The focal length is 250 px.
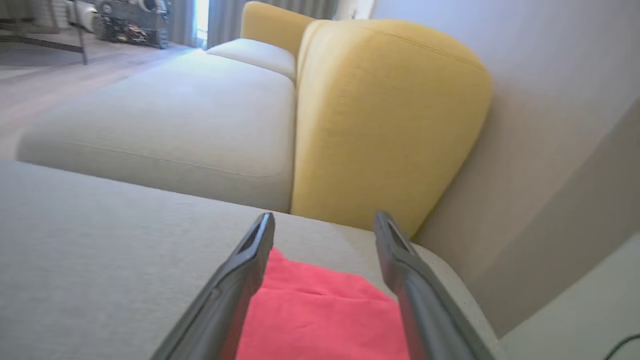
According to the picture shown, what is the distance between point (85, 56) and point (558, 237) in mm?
2662

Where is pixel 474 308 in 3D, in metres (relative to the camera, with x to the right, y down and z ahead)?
(0.237, 0.168, 0.373)

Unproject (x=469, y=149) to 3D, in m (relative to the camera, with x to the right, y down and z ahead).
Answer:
(0.282, -0.095, 0.461)

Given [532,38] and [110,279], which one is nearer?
[110,279]

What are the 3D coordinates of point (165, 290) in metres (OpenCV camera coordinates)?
(-0.149, 0.088, 0.234)

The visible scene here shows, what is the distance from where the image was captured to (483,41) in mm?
511

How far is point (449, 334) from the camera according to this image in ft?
0.19

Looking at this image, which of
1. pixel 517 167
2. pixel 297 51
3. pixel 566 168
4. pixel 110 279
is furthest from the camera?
pixel 297 51

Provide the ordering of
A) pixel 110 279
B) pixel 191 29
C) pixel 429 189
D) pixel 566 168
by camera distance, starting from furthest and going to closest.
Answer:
pixel 191 29 > pixel 429 189 > pixel 566 168 > pixel 110 279

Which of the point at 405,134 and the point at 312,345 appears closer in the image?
the point at 312,345

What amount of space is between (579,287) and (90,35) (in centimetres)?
376.4

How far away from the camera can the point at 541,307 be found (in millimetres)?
373

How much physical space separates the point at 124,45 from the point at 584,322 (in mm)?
3491

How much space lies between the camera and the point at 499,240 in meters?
0.41

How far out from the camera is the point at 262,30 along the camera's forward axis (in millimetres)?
2372

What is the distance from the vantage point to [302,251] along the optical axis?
335mm

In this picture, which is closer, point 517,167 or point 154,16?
point 517,167

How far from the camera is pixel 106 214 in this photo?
292 mm

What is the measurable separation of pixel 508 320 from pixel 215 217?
506 millimetres

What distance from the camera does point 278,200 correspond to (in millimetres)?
575

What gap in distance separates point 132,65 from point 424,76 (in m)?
2.44

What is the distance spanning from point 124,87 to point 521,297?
1023 mm

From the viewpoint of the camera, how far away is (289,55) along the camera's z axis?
211.4 centimetres
